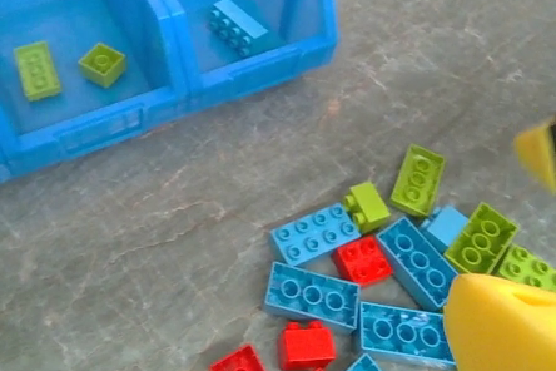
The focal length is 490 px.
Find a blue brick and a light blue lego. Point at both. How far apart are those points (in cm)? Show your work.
Blue brick: pixel (299, 293), depth ≈ 35.4 cm
Light blue lego: pixel (308, 237), depth ≈ 37.5 cm
Offset across the image ≈ 3.7 cm
Depth offset = 37.5 - 35.4 = 2.1 cm
Straight-line distance = √(offset across the image² + depth offset²) = √(3.7² + 2.1²) = 4.3 cm
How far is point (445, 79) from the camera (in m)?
0.508
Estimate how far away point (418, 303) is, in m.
0.365
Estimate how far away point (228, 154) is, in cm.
44.2
